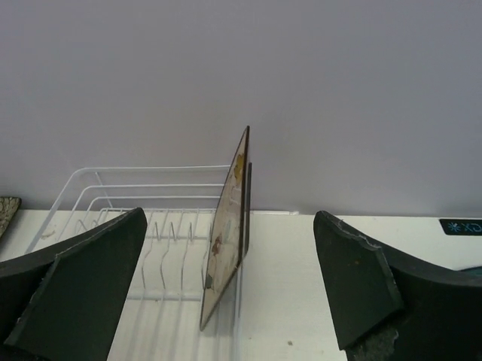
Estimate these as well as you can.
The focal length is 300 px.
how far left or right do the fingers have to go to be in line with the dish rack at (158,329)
left by 0.114 m
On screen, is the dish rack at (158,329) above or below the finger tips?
below
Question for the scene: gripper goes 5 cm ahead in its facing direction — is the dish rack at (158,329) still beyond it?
no
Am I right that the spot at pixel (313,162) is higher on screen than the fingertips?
yes
